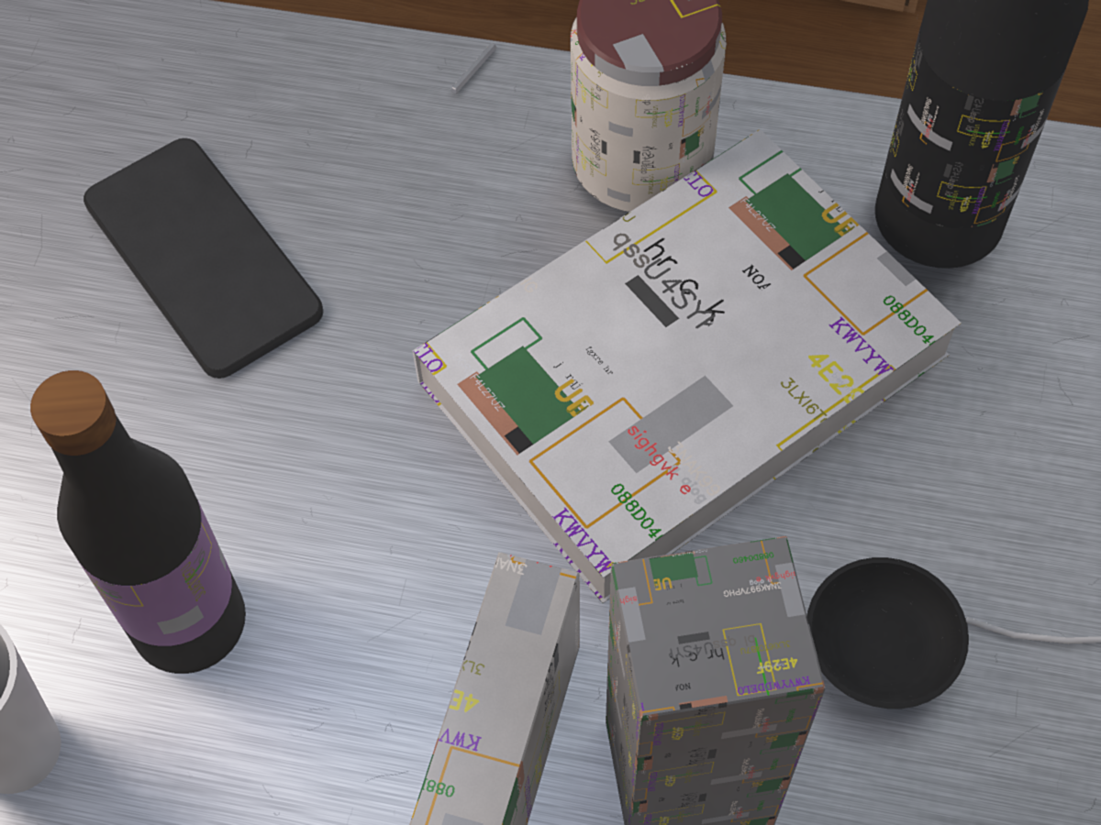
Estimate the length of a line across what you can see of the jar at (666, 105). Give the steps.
Real span: about 8.1 cm
Endpoints: (572, 105), (718, 105)
Span in the image = 718 - 572 = 146 px
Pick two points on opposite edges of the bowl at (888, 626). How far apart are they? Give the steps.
Real span: about 7.9 cm
Endpoints: (871, 557), (908, 707)
Span in the image = sqrt((908 - 871)^2 + (707 - 557)^2) = 154 px
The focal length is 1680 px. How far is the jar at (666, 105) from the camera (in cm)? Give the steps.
Depth = focal length * real span / span in the image = 1680 * 8.1 / 146 = 93.2 cm
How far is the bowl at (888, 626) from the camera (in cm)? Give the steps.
Depth = focal length * real span / span in the image = 1680 * 7.9 / 154 = 86.2 cm
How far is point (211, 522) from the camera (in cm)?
89.7
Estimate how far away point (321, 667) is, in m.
0.856
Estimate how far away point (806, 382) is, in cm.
89.2
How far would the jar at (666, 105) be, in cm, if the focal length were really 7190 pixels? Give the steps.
Depth = focal length * real span / span in the image = 7190 * 8.1 / 146 = 398.9 cm
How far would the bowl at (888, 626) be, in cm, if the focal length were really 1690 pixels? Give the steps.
Depth = focal length * real span / span in the image = 1690 * 7.9 / 154 = 86.7 cm
